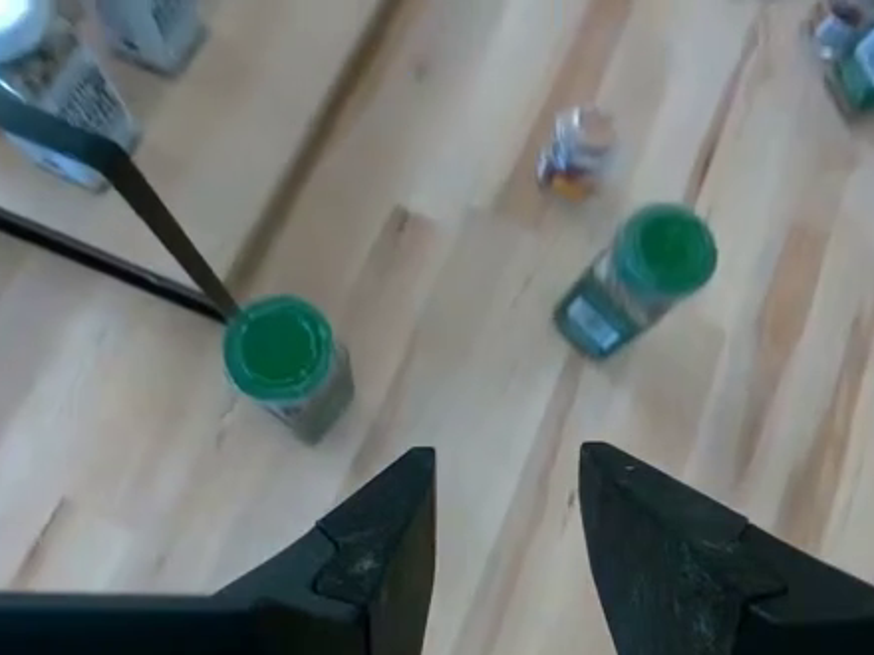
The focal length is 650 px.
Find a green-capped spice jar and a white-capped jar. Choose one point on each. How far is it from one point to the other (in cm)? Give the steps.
Green-capped spice jar: at (287, 358), depth ≈ 25.6 cm
White-capped jar: at (8, 38), depth ≈ 23.6 cm
Gap across the image ≈ 15.4 cm
Depth gap = 25.6 - 23.6 = 2.0 cm
Straight-line distance = √(gap across the image² + depth gap²) = √(15.4² + 2.0²) = 15.5 cm
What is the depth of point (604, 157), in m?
0.358
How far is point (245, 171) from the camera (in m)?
0.343
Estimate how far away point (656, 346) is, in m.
0.389
